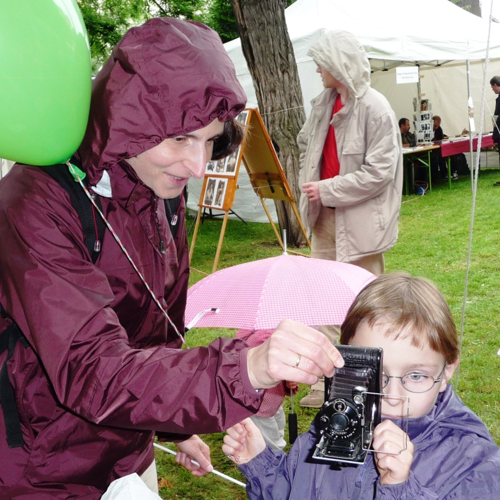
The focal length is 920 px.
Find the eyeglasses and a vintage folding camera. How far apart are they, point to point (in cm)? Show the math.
Eyeglasses: pixel (415, 381), depth ≈ 162.1 cm
Vintage folding camera: pixel (351, 405), depth ≈ 137.6 cm
Gap across the image ≈ 14.0 cm
Depth gap = 162.1 − 137.6 = 24.5 cm
Total distance = √(gap across the image² + depth gap²) = √(14.0² + 24.5²) = 28.2 cm
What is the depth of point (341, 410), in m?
1.375
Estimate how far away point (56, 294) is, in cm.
133.5
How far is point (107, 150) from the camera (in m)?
1.466
